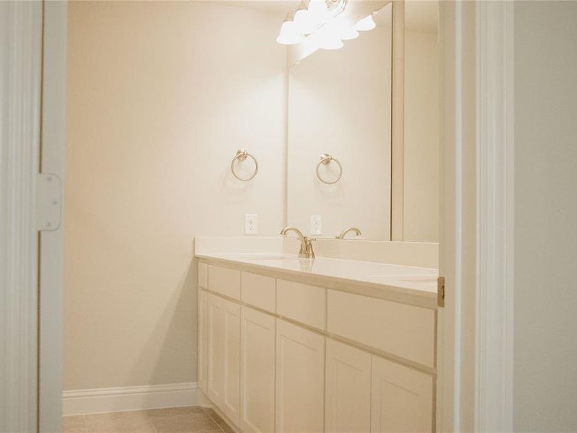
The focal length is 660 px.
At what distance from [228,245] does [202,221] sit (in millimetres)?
204

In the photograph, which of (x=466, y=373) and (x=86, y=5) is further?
(x=86, y=5)

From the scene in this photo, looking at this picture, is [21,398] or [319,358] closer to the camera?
[21,398]

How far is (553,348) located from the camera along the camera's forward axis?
4.39 feet

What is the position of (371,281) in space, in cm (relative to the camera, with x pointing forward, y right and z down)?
(175, 22, 17)

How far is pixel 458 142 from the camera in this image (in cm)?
127

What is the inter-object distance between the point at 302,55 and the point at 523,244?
2608mm

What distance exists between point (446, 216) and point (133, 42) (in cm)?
272

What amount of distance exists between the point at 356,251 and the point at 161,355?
1.30m

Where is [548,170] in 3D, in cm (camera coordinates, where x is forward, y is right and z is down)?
(133, 53, -9)

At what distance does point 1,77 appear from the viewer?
39.8 inches

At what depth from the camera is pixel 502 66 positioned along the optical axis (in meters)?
1.26

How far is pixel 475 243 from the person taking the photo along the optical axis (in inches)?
48.6

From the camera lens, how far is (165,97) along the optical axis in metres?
3.63

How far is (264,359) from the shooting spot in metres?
2.60

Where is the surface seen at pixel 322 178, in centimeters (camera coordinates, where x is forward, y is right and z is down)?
(346, 18, -20)

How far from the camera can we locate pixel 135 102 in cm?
357

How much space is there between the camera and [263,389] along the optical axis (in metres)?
2.60

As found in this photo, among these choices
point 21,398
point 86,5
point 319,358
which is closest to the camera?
point 21,398

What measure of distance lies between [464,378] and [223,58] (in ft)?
9.37

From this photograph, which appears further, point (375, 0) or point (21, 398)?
point (375, 0)

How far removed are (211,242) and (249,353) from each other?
3.30ft

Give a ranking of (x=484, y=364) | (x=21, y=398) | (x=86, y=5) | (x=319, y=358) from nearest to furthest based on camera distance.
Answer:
(x=21, y=398) < (x=484, y=364) < (x=319, y=358) < (x=86, y=5)
